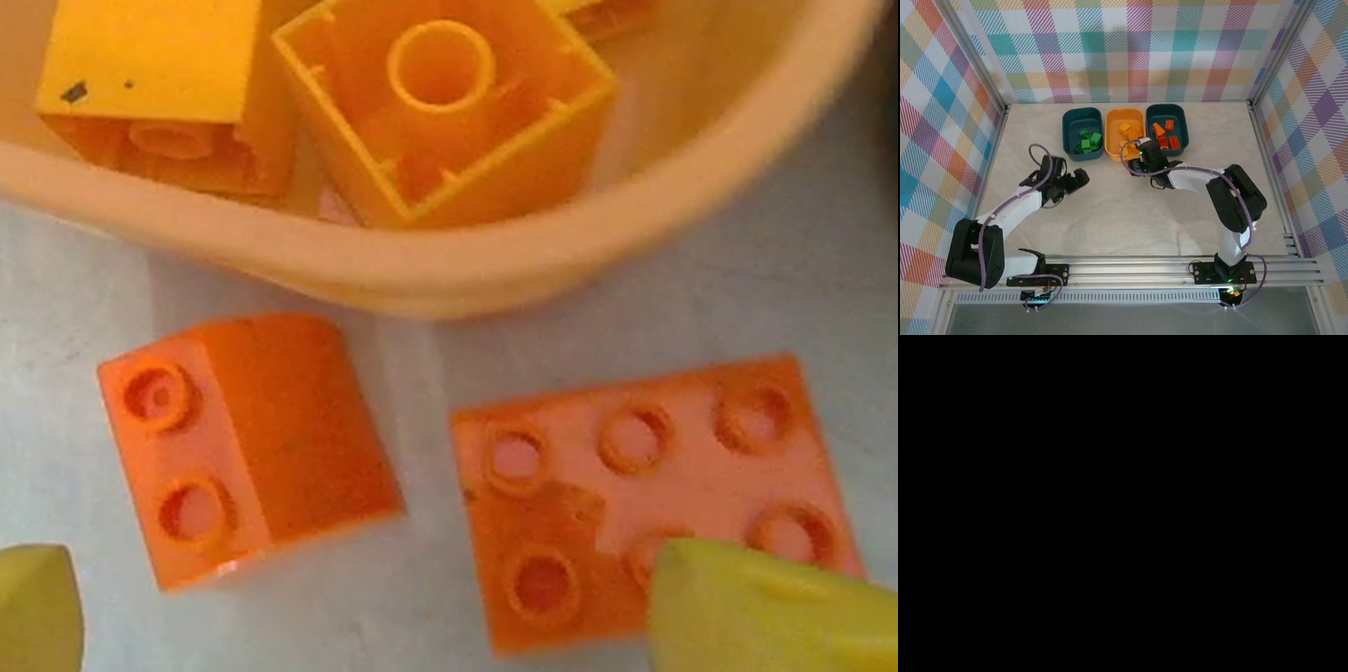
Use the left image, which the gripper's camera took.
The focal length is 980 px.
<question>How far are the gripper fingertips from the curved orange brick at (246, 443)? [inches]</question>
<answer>1.5in.</answer>
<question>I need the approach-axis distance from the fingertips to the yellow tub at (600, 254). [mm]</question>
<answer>14mm.</answer>
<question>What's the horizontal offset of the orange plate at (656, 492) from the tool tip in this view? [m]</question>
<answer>0.039m right.</answer>
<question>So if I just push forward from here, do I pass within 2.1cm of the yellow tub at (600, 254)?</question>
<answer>No.</answer>
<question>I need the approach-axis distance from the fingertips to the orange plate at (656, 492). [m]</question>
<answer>0.031m.</answer>
